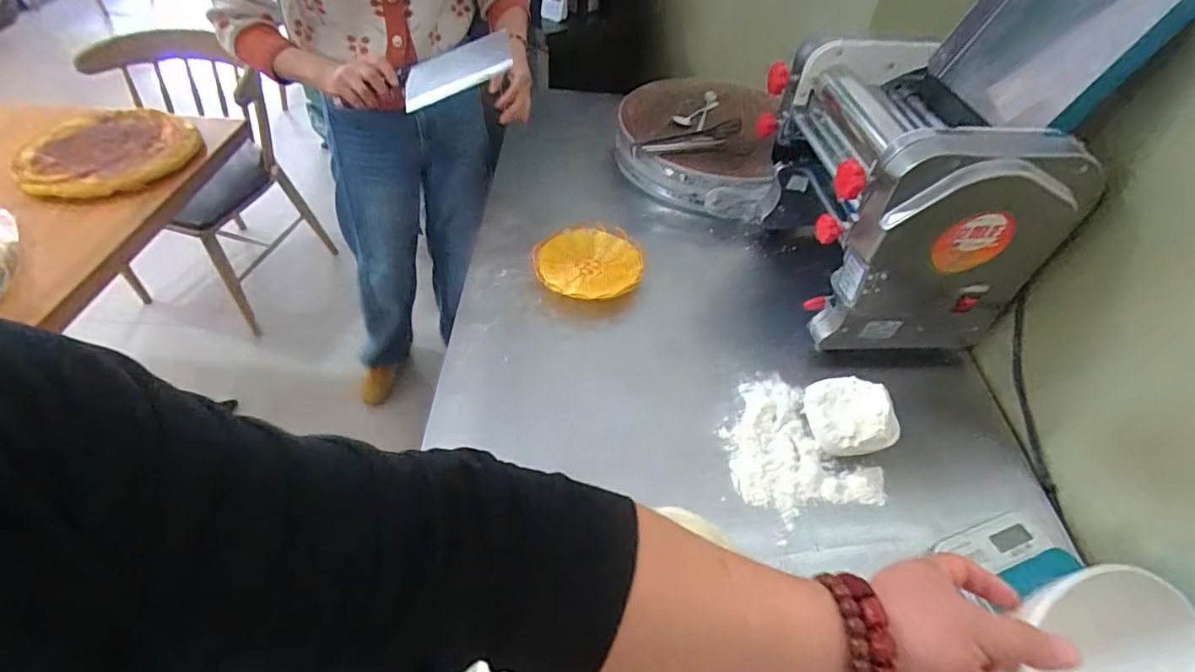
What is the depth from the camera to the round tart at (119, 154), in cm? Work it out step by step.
Edges: (11, 174), (200, 132)
Actual span parallel to the image plane ≈ 36.2 cm
Span in pixels = √((200 - 11)² + (174 - 132)²) = 194 px
Focal length ≈ 580 px
Depth = focal length · actual span / span in pixels = 580 · 36.2 / 194 = 108.2 cm
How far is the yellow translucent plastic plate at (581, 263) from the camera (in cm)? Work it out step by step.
Edges: (532, 263), (644, 263)
Actual span parallel to the image plane ≈ 18.8 cm
Span in pixels = 644 - 532 = 112 px
Depth = focal length · actual span / span in pixels = 580 · 18.8 / 112 = 97.4 cm
